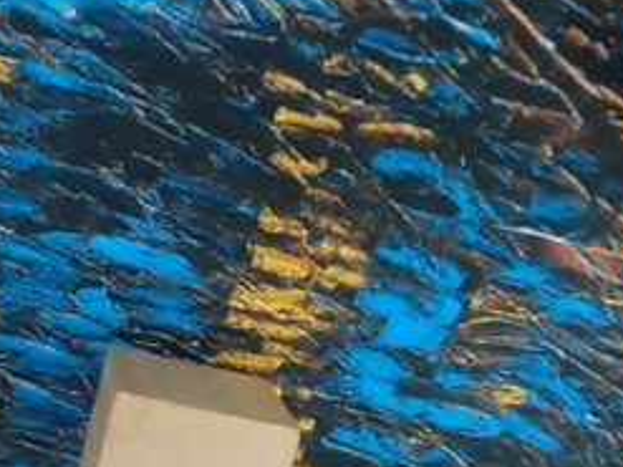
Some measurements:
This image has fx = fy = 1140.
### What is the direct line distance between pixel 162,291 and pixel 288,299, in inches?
1.8 inches

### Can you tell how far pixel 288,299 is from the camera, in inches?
15.8 inches

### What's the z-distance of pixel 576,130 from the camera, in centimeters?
41.2 centimeters

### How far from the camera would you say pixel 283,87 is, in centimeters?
39.0 centimeters

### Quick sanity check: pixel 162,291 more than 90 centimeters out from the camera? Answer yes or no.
no

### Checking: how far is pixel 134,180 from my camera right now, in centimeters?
38.4 centimeters

